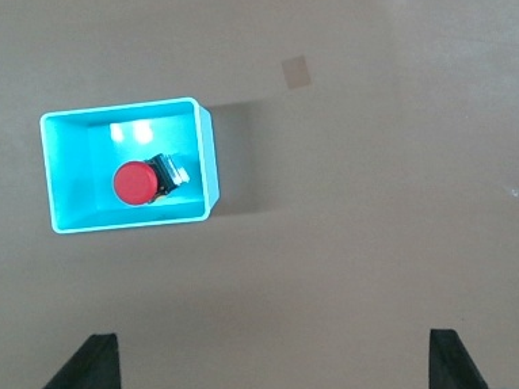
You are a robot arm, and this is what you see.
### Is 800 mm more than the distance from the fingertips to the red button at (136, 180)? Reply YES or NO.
YES

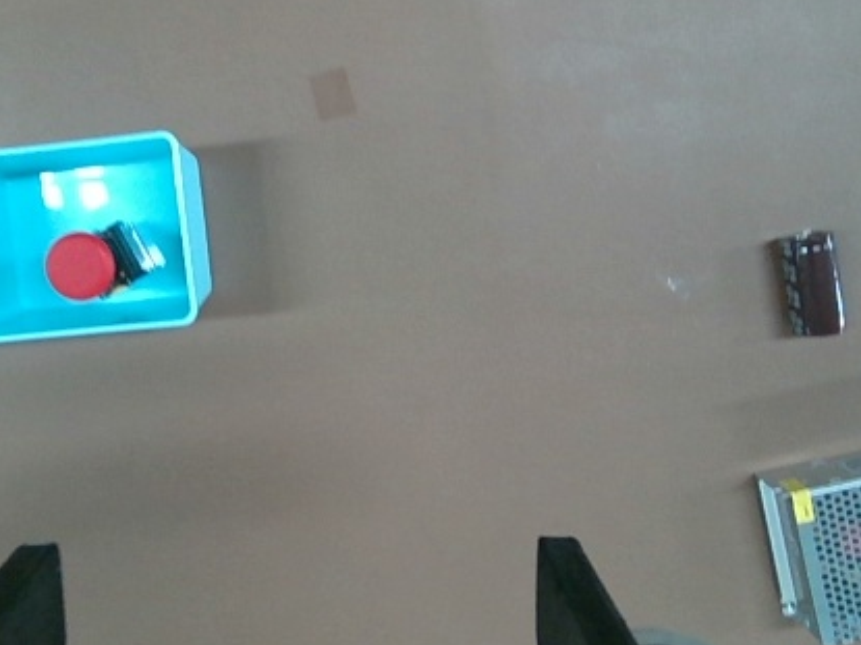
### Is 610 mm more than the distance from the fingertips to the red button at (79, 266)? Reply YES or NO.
YES

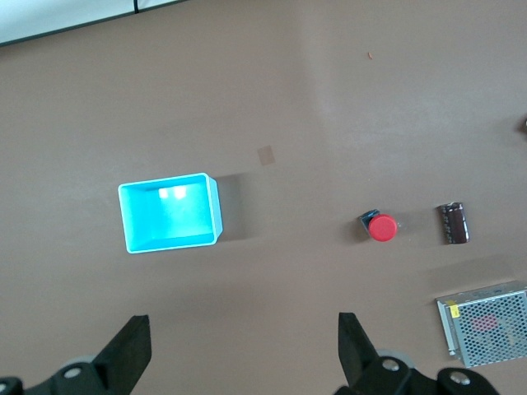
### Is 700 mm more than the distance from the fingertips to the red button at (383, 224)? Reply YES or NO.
YES

